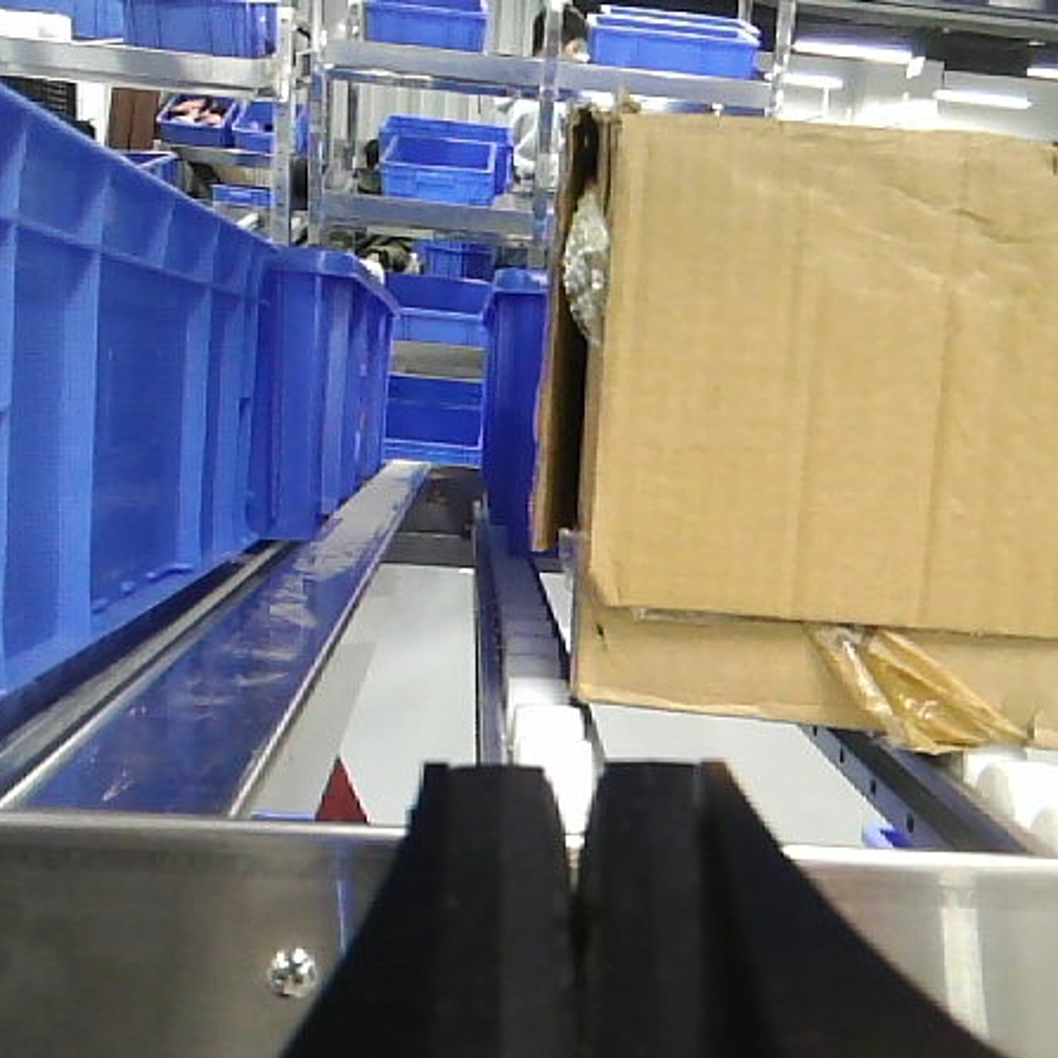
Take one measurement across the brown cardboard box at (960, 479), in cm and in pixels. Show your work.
Real size ≈ 18.8 cm
Endpoints: (949, 740), (975, 135)
Size in the image = √((975 - 949)² + (740 - 135)²) = 606 px
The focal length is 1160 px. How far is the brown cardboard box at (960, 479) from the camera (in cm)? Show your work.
Distance from the camera = focal length × real size / size in the image = 1160 × 18.8 / 606 = 36.0 cm
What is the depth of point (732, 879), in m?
0.092
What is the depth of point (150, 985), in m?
0.199
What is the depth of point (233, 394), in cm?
56.4
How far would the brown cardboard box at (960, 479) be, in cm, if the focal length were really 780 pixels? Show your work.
Distance from the camera = focal length × real size / size in the image = 780 × 18.8 / 606 = 24.2 cm
